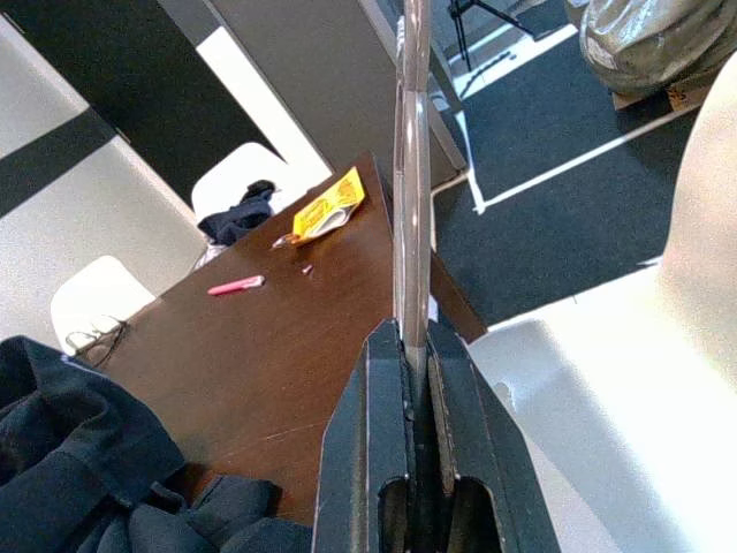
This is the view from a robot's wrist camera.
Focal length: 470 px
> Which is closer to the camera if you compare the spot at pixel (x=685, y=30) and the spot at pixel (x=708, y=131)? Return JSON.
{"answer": "spot at pixel (x=708, y=131)"}
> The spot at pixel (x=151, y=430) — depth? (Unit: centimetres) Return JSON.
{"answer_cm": 37.8}
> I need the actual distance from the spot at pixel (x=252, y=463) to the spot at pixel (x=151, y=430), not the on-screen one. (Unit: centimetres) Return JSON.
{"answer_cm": 9.5}
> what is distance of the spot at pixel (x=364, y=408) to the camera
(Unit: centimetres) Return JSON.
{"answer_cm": 7.5}
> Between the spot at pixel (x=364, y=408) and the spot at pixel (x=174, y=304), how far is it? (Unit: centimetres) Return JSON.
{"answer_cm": 77.5}
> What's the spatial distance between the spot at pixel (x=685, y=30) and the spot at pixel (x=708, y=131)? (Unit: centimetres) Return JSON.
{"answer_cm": 110.6}
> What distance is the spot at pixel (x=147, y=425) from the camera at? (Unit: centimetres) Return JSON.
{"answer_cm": 37.8}
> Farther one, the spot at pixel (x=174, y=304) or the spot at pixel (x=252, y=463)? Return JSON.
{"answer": "spot at pixel (x=174, y=304)"}
